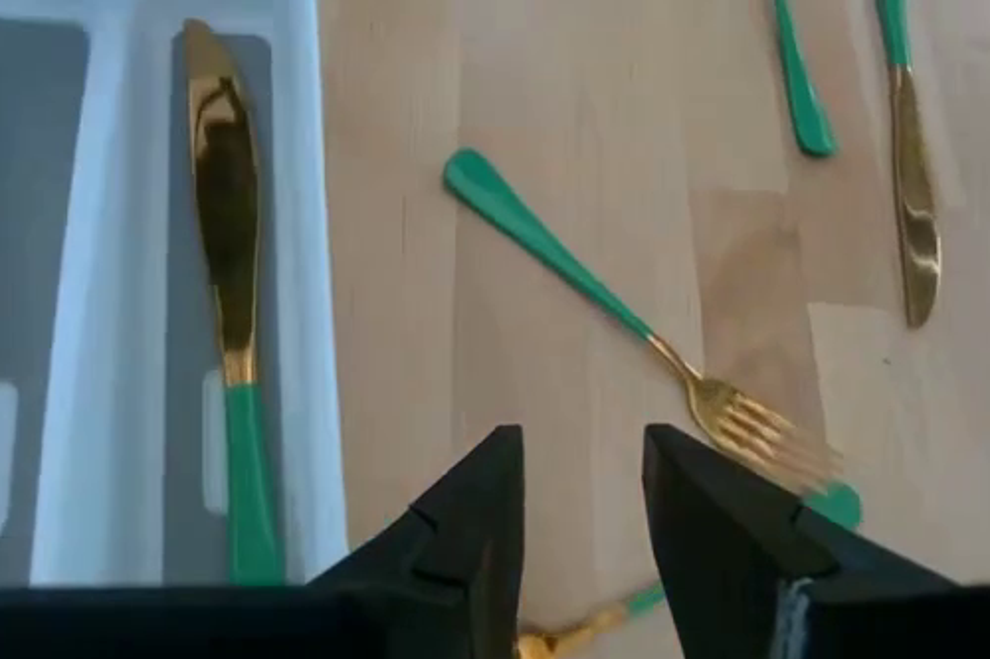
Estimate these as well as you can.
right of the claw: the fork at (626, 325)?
Yes
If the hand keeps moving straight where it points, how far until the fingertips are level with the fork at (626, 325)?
About 0.129 m, forward only.
